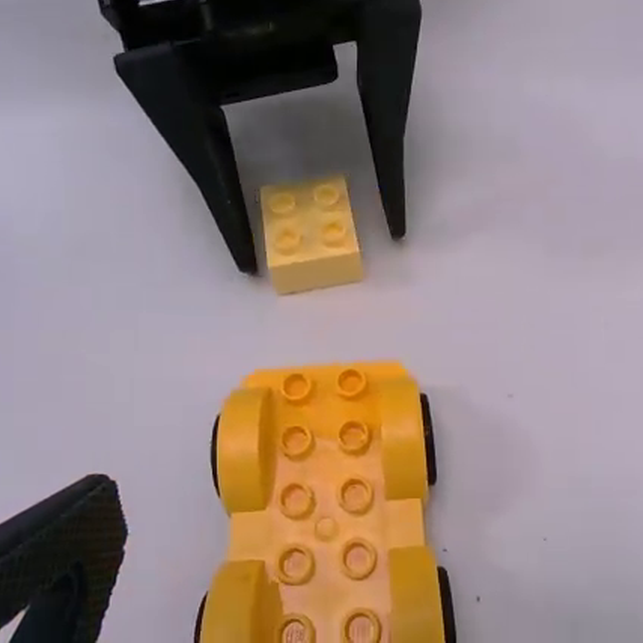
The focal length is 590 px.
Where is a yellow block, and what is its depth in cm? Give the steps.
Position in the image: (306, 217)
Opposite edges: (303, 184), (317, 287)
Size in pixels = √((317 − 303)² + (287 − 184)²) = 104 px
Physical size ≈ 3.9 cm
Depth = focal length × physical size ÷ size in pixels = 590 × 3.9 ÷ 104 = 22.1 cm
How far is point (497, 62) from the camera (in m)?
0.29
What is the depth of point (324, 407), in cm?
17.2
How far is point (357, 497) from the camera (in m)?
0.16
